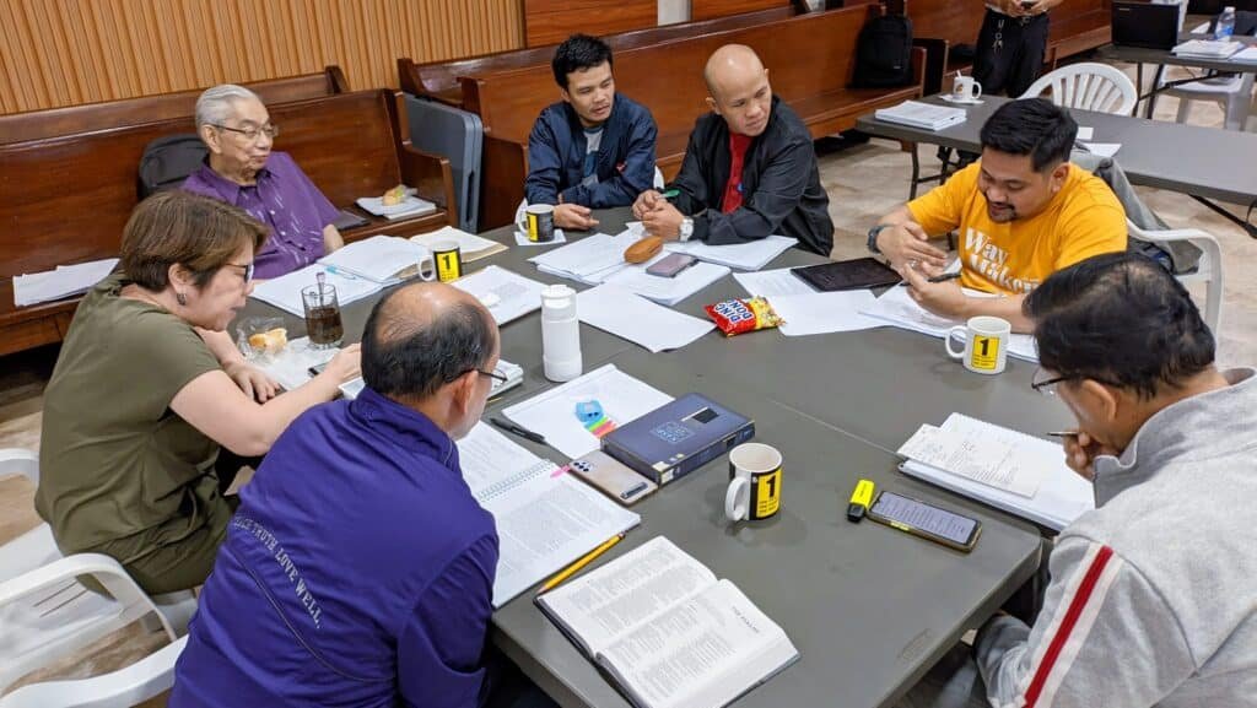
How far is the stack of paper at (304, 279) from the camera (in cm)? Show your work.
Edges: (251, 296), (382, 286)
Actual span across the line of sight ≈ 36.8 cm
Span in the image = sqrt((382 - 251)^2 + (296 - 286)^2) = 131 px
Focal length ≈ 870 px
Distance from the camera = focal length * actual span / span in the image = 870 * 36.8 / 131 = 244.4 cm
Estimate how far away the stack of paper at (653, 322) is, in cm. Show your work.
Edges: (577, 294), (696, 340)
Actual span across the line of sight ≈ 31.7 cm
Span in the image = sqrt((696 - 577)^2 + (340 - 294)^2) = 128 px
Distance from the camera = focal length * actual span / span in the image = 870 * 31.7 / 128 = 215.5 cm
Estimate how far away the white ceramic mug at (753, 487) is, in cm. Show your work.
Edges: (753, 441), (753, 520)
Actual span across the line of sight ≈ 12.7 cm
Span in the image = 520 - 441 = 79 px
Distance from the camera = focal length * actual span / span in the image = 870 * 12.7 / 79 = 139.9 cm
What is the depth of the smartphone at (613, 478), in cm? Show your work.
Edges: (578, 458), (645, 497)
Actual span across the line of sight ≈ 13.5 cm
Span in the image = sqrt((645 - 578)^2 + (497 - 458)^2) = 78 px
Distance from the camera = focal length * actual span / span in the image = 870 * 13.5 / 78 = 150.6 cm
